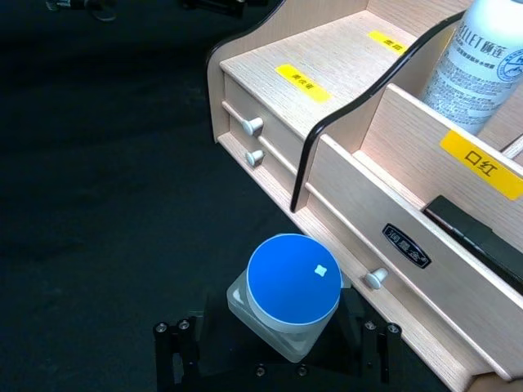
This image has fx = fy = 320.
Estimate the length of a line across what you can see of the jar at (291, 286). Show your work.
Real span ≈ 6.8 cm
Edge pixels: (258, 335), (321, 244)
Apparent span = √((321 - 258)² + (335 - 244)²) = 111 px
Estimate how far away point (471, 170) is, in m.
0.186
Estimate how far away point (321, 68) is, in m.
0.252
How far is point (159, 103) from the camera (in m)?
0.345
